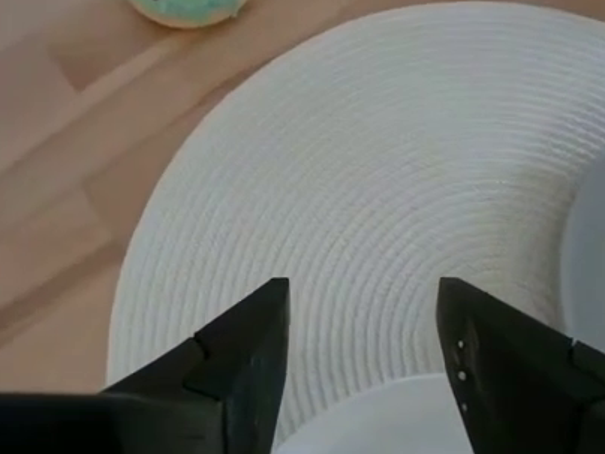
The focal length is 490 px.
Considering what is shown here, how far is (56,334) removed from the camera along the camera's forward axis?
229 mm

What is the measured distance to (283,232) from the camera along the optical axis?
24.1 cm

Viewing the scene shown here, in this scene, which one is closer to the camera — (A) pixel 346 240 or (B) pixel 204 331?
(B) pixel 204 331

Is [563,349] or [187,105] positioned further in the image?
[187,105]

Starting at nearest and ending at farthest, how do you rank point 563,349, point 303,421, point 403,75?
point 563,349
point 303,421
point 403,75

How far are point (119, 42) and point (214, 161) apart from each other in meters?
0.089

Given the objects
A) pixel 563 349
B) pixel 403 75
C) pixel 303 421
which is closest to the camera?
pixel 563 349

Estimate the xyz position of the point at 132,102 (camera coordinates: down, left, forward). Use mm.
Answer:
(-66, 90, 255)

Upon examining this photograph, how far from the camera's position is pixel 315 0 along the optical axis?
273 mm

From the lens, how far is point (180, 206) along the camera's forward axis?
242mm

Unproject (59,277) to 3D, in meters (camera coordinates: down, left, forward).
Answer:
(0.024, 0.117, 0.234)

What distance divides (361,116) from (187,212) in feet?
0.338

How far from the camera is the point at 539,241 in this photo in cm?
24.0

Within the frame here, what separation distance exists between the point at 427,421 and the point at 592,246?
0.384 ft

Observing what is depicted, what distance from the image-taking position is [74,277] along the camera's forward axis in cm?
23.5

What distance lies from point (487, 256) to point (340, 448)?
4.53 inches

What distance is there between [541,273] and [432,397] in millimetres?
81

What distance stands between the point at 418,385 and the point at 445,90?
154 millimetres

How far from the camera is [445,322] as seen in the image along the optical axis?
0.099 m

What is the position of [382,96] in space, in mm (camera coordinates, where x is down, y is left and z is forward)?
(-70, -43, 259)

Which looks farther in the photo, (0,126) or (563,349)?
(0,126)

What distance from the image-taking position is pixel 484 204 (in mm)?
248

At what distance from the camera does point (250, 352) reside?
7.0 cm
